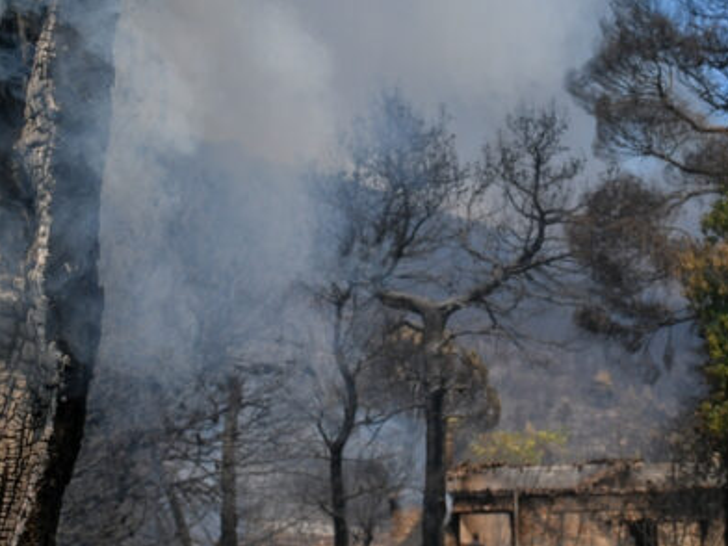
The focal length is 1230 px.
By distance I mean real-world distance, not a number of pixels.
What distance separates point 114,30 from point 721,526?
23013mm

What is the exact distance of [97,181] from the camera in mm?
5742

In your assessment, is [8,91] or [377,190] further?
[377,190]

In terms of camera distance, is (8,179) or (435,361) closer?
(8,179)

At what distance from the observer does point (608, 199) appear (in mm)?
22474

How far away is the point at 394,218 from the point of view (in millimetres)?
26432

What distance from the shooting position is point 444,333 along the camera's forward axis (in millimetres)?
26557

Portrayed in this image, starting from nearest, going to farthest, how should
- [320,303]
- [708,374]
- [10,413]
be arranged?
1. [10,413]
2. [708,374]
3. [320,303]

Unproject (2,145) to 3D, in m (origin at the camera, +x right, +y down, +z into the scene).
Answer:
(-1.52, -0.55, 5.38)

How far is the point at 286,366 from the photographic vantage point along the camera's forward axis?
17.8m

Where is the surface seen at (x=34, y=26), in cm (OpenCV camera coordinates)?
(-144, -109, 551)

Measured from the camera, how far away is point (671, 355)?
21128 mm

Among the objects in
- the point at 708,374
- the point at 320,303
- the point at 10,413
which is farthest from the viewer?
the point at 320,303

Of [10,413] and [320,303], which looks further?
[320,303]

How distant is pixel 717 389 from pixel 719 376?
0.21 m

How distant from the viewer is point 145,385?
14215 mm

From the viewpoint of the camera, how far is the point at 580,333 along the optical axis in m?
23.8

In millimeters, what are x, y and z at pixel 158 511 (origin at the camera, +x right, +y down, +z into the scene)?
(-2956, 3466, 18840)

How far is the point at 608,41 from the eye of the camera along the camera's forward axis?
21565 millimetres

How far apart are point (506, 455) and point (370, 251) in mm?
46117

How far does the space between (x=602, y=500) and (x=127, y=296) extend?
15612 mm

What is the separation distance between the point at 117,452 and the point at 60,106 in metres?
7.40

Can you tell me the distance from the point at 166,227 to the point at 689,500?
11.6 m
